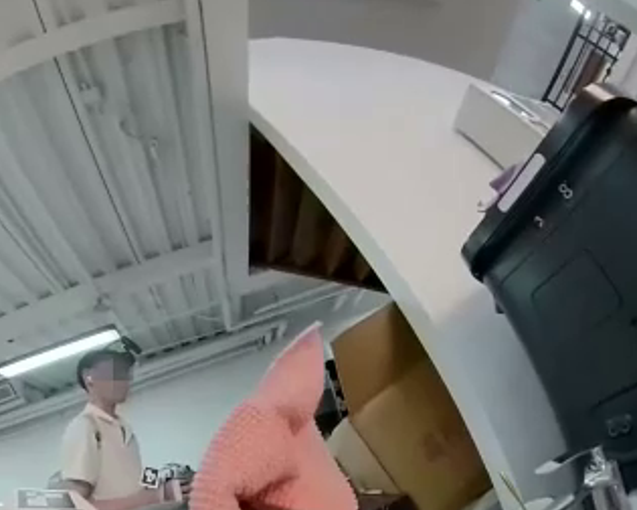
(1) At what distance from the camera does the cloth at (x=263, y=450) appear? [m] Answer in JSON.
Solution: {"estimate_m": 0.1}
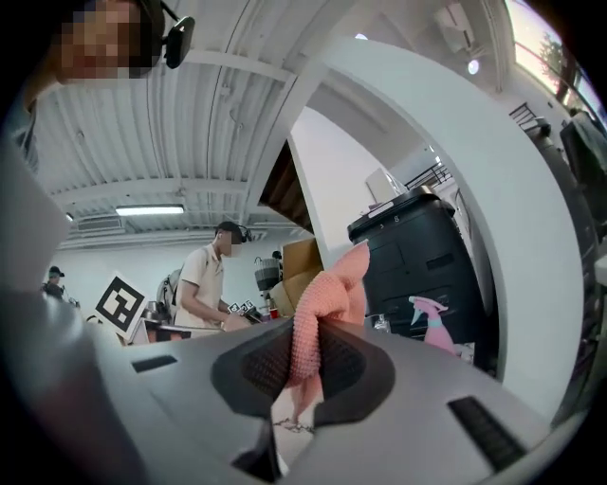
(2) At what distance from the camera does the cloth at (x=327, y=308) appear? [m] Answer in JSON.
Solution: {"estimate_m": 0.1}
